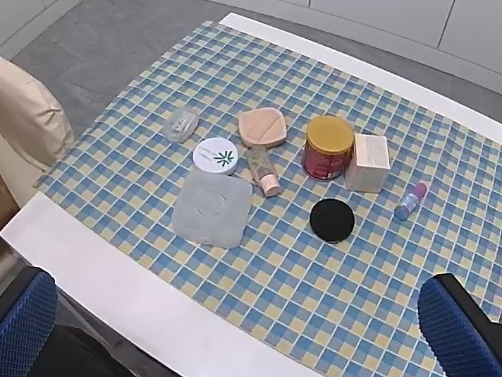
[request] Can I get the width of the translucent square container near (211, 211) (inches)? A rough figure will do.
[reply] About 3 in
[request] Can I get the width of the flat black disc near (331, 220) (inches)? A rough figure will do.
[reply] About 2 in
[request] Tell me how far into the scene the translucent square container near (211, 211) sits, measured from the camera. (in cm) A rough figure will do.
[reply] About 48 cm
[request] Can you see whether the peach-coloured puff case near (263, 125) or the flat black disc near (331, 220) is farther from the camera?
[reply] The peach-coloured puff case
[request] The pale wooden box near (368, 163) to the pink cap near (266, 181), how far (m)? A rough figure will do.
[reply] About 0.12 m
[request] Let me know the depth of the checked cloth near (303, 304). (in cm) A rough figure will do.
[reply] About 43 cm
